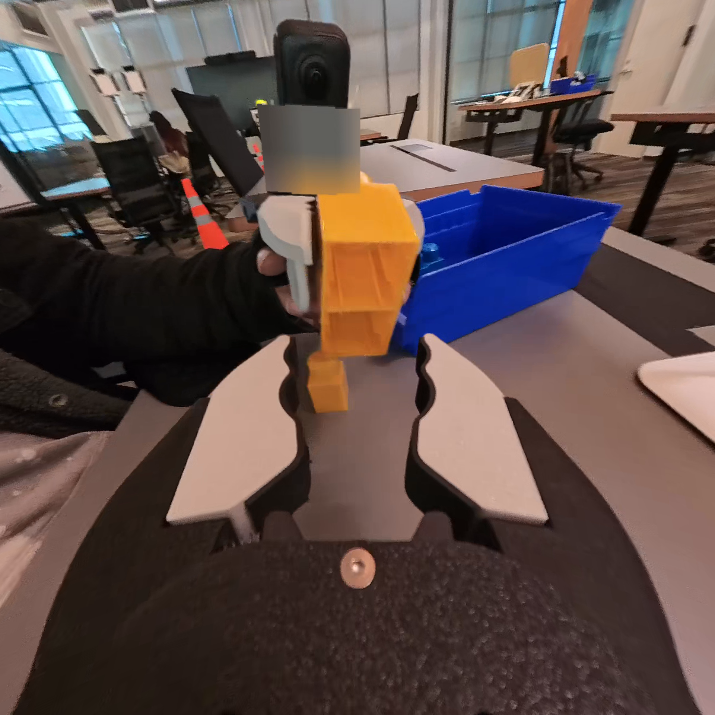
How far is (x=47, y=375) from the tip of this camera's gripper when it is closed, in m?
0.310

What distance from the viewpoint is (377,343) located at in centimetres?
12.4

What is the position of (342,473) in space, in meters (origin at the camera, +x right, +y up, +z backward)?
(-0.012, -0.092, -0.239)

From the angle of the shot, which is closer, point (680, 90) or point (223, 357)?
point (223, 357)

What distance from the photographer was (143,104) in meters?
4.851

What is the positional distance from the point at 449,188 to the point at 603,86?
5944mm

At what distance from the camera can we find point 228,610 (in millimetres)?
45

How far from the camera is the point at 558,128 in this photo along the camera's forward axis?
2989 millimetres

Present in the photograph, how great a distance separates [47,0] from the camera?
4180 mm

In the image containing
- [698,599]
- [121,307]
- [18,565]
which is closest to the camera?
[698,599]

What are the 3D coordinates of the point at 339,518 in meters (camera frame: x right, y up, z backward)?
(-0.013, -0.114, -0.212)

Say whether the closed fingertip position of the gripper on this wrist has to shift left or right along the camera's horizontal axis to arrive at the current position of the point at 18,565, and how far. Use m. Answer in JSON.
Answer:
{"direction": "left", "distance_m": 0.246}

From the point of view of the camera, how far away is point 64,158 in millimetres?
4263

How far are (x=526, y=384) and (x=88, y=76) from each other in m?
7.495

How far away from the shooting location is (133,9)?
4.534 metres

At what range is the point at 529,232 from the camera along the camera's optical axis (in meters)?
0.442

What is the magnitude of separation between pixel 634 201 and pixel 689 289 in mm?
3448

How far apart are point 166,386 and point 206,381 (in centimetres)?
4.4

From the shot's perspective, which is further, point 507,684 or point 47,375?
point 47,375

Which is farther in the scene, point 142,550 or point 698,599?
point 698,599

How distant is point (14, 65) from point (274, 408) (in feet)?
24.186

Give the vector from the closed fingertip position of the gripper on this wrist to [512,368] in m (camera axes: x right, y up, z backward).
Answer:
(0.158, -0.020, -0.161)

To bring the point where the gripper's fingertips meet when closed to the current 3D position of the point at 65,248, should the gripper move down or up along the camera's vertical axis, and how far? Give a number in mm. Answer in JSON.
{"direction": "up", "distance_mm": 110}

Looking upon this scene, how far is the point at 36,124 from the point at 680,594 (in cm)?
728.8

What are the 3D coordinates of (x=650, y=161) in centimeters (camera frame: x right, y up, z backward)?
(365.9, 245.1, -374.3)

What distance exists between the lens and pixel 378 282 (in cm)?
10.6

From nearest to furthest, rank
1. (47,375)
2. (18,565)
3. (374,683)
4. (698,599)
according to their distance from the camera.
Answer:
(374,683)
(698,599)
(18,565)
(47,375)
